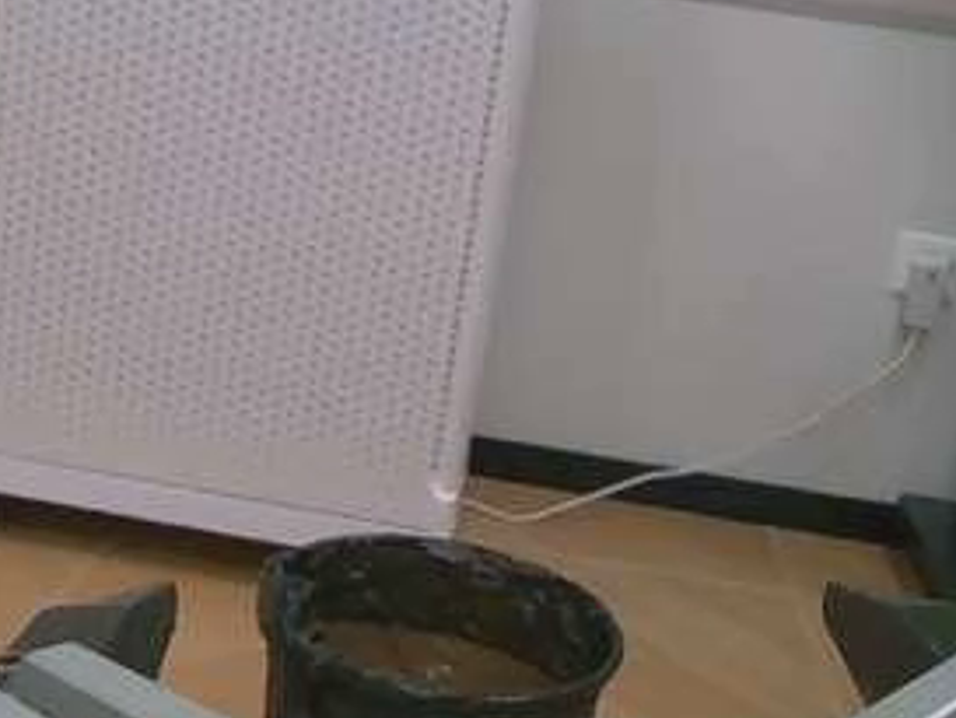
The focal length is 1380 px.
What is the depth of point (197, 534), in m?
1.606
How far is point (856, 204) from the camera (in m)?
1.830
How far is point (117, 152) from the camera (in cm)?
141.2
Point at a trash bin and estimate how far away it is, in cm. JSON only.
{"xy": [435, 635], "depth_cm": 100.6}
